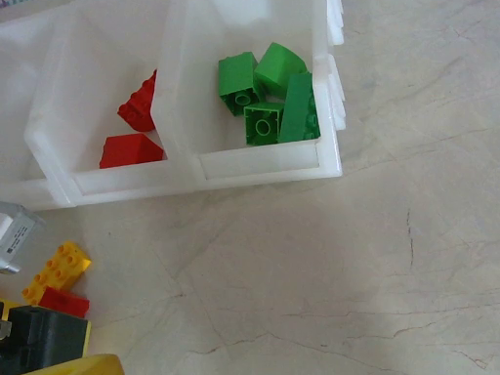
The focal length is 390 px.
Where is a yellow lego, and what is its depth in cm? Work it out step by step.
Location: (63, 269)
Endpoints: (44, 267), (69, 288)
Size in pixels = √((69 - 44)² + (288 - 267)²) = 33 px
True size ≈ 3.0 cm
Depth = focal length × true size / size in pixels = 390 × 3.0 / 33 = 35.5 cm
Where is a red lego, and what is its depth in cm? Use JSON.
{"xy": [135, 110], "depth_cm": 35.9}
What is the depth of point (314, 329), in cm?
27.3
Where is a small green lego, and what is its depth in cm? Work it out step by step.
Location: (241, 90)
Endpoints: (219, 89), (256, 79)
Size in pixels = √((256 - 219)² + (89 - 79)²) = 38 px
True size ≈ 3.4 cm
Depth = focal length × true size / size in pixels = 390 × 3.4 / 38 = 34.9 cm
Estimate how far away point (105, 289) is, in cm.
33.4
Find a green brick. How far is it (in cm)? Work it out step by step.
Location: (278, 63)
Endpoints: (265, 85), (292, 52)
Size in pixels = √((292 - 265)² + (85 - 52)²) = 43 px
True size ≈ 3.7 cm
Depth = focal length × true size / size in pixels = 390 × 3.7 / 43 = 33.6 cm
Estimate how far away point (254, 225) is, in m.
0.31
